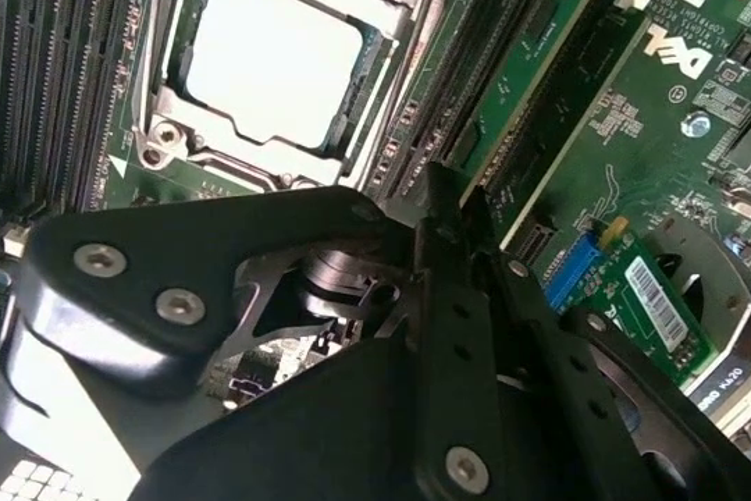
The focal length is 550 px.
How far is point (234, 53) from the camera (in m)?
0.156
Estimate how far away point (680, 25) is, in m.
0.153
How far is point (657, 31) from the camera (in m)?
0.154
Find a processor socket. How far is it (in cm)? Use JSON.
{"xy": [294, 27], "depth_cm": 15.1}
